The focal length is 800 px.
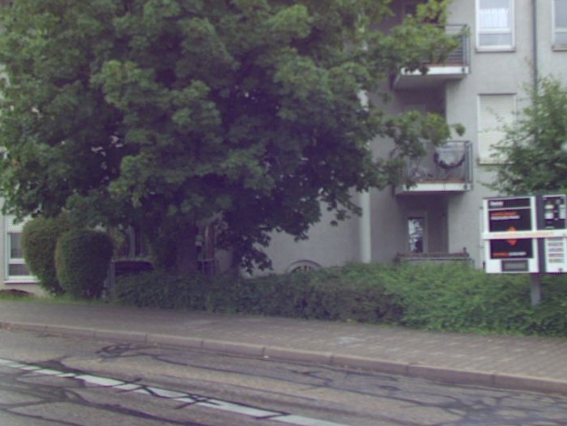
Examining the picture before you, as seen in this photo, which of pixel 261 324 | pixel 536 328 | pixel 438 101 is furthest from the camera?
pixel 438 101

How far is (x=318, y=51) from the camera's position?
1424 centimetres

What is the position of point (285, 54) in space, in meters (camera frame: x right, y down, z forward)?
(0.02, -2.44, 12.70)

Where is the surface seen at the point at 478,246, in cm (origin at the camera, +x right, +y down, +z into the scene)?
(480, 81, 2000)

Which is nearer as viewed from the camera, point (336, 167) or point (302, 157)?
point (302, 157)

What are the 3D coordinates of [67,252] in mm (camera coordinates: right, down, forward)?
(-4357, 777, 16037)

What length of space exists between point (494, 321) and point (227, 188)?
4.57 metres

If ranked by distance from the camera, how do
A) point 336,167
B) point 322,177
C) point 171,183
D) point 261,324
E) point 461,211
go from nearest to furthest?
point 171,183 < point 261,324 < point 336,167 < point 322,177 < point 461,211

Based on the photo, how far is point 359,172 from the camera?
14.2 metres

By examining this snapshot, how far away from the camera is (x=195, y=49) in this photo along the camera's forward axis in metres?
11.3

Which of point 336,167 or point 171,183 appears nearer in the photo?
point 171,183

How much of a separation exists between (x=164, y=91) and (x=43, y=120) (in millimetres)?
3267

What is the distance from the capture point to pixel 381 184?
14060 millimetres

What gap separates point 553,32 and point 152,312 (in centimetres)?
1243

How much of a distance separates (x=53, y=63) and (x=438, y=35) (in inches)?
239

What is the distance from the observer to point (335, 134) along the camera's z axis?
42.7 ft

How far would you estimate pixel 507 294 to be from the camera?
454 inches

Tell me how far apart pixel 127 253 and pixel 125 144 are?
625 cm

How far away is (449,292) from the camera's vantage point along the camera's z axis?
12.1 meters

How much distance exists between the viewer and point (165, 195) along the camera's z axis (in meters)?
12.0

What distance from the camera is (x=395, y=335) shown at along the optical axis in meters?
11.3

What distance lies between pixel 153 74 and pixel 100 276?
5.77 meters
